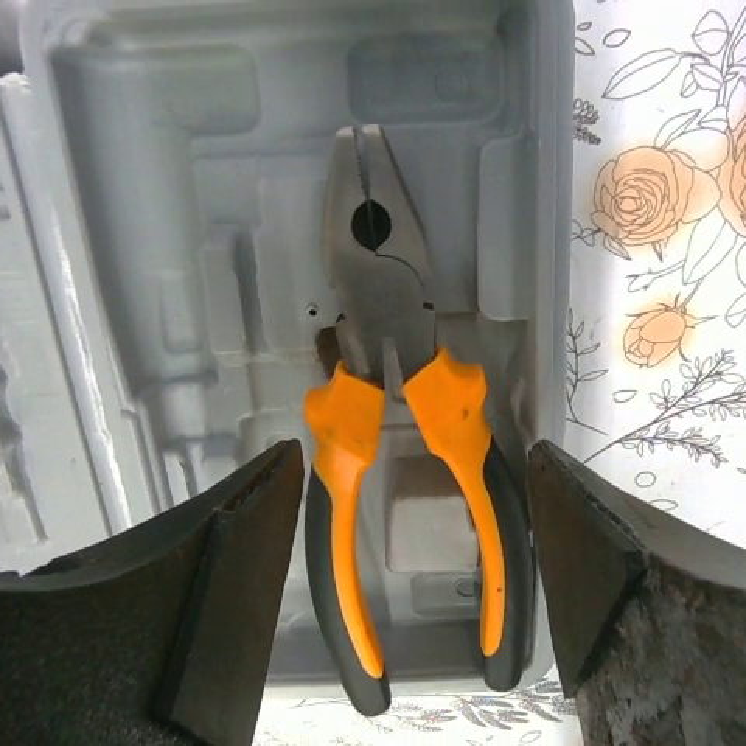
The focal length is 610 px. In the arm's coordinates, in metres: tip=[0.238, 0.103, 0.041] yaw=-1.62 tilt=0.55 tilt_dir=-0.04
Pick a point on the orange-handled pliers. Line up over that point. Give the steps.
Orange-handled pliers: at (373, 237)
Where the gripper would land: (414, 425)
Offset right in the picture ≈ -0.009 m
Offset up in the picture ≈ 0.052 m
Picture right, in the arm's axes = (cos(yaw), sin(yaw)) = (cos(-1.62), sin(-1.62)) = (-0.049, -0.999)
Picture up, in the arm's axes = (-sin(yaw), cos(yaw)) = (0.999, -0.049)
Move = offset right × picture right + offset up × picture up = -0.009 × (-0.049, -0.999) + 0.052 × (0.999, -0.049) = (0.052, 0.006) m
New position = tip + move = (0.238, 0.103) + (0.052, 0.006) = (0.290, 0.109) m
Length of the move = √(0.052² + 0.006²) = 0.052 m
Lined up before moving (within 0.02 m)? 0.052 ≥ 0.02, so no
